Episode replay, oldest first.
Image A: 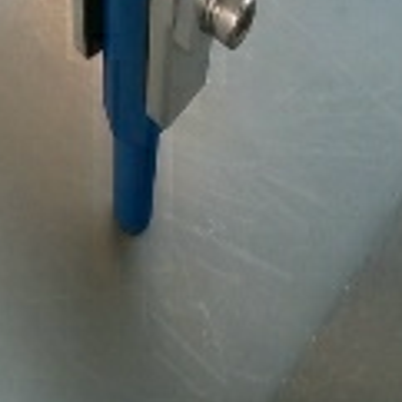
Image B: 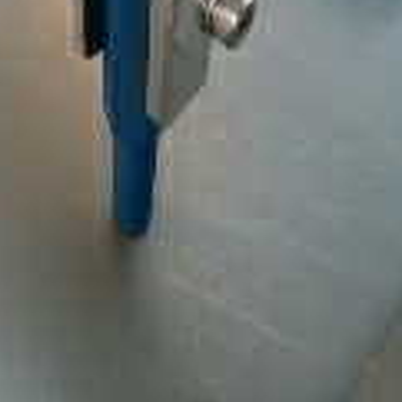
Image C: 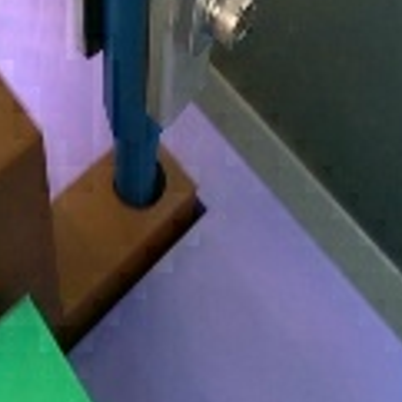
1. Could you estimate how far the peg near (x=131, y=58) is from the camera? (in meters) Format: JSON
{"estimate_m": 0.141}
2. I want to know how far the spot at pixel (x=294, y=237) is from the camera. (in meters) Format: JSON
{"estimate_m": 0.199}
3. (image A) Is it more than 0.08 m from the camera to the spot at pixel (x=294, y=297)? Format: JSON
{"estimate": true}
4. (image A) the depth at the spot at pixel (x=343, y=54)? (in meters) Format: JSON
{"estimate_m": 0.254}
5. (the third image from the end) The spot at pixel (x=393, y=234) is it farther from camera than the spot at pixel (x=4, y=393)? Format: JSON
{"estimate": true}
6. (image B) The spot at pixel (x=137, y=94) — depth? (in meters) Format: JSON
{"estimate_m": 0.147}
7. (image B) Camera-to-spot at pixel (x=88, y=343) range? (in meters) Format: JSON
{"estimate_m": 0.182}
